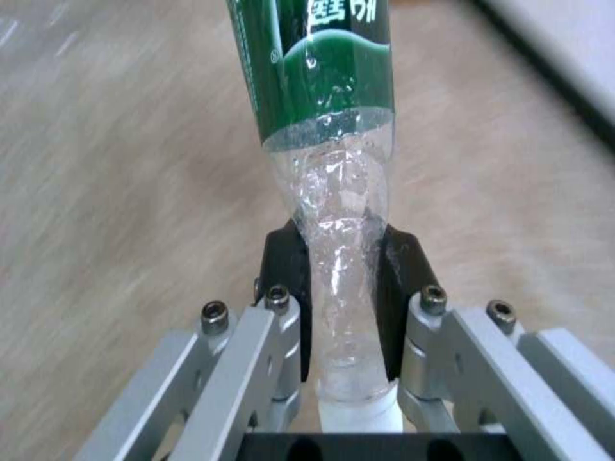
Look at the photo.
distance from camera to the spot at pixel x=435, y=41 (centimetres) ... 55.3
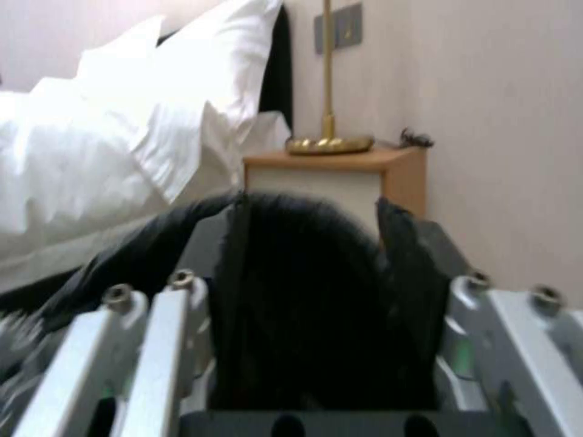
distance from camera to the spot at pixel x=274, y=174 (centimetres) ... 73.3
